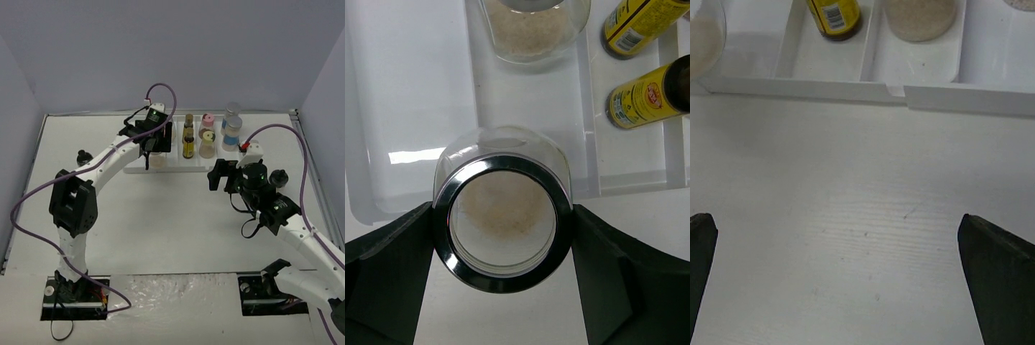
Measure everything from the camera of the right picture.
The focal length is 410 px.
### Would you say the white tray at (x=992, y=105) is less than 50cm from the gripper's fingertips? Reply YES or NO.
YES

